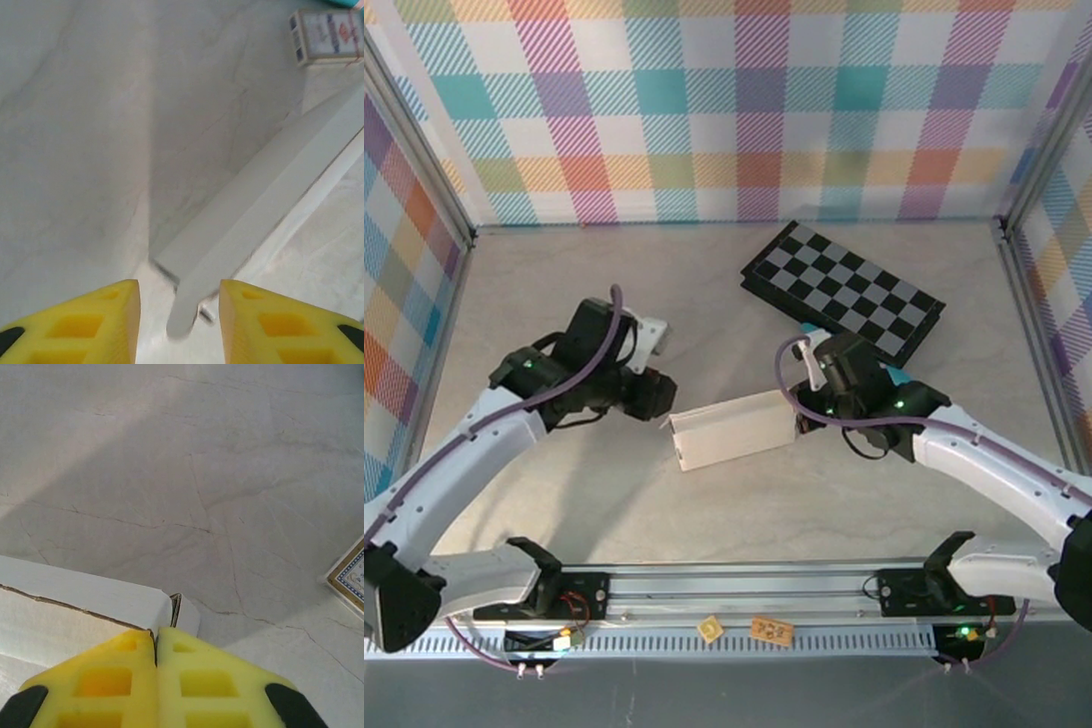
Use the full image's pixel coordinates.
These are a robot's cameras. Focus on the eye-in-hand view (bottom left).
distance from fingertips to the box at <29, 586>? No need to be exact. I'd put it at 4 cm.
